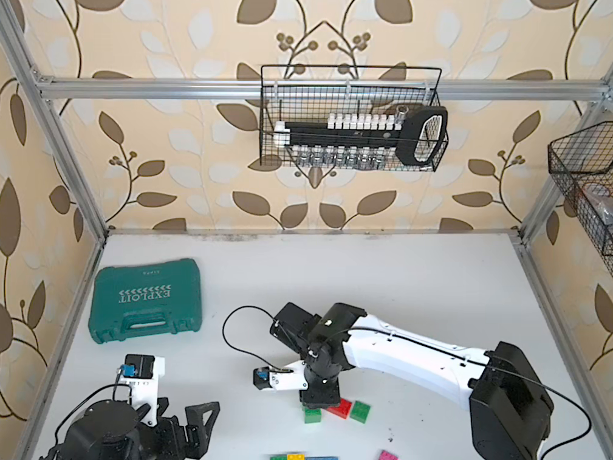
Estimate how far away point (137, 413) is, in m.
0.498
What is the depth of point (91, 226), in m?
1.222
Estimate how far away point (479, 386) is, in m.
0.490
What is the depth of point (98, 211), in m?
1.216
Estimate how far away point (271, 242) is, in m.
1.222
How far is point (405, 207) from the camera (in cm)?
120.4
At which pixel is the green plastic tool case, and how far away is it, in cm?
(165, 298), 103.2 cm
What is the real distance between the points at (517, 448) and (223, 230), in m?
0.950
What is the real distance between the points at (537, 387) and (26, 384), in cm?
95.4
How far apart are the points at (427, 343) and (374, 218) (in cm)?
72.3
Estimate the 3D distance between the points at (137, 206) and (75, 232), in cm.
16.9
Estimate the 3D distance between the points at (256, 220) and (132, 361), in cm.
72.0
